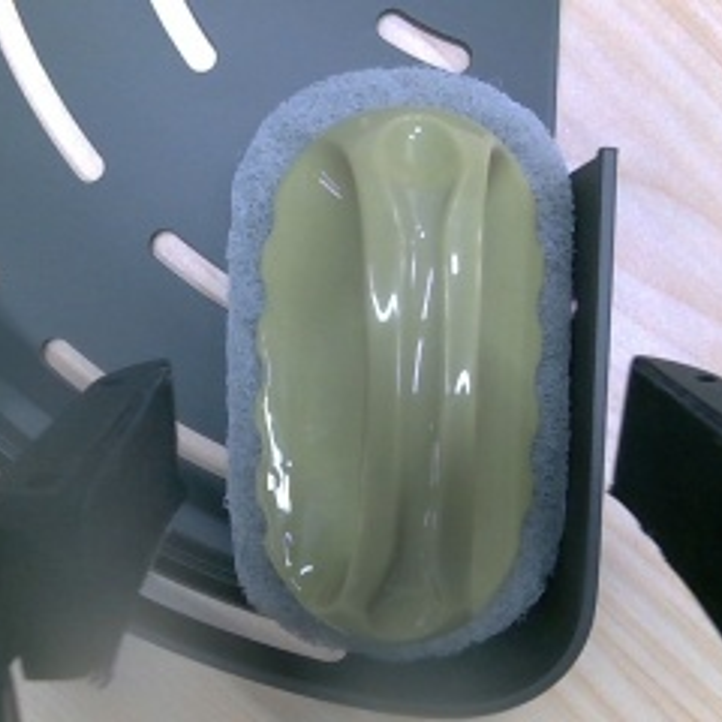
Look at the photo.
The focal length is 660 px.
length estimate for the yellow-green scrubber:
0.132 metres
estimated width of the yellow-green scrubber:
0.077 metres
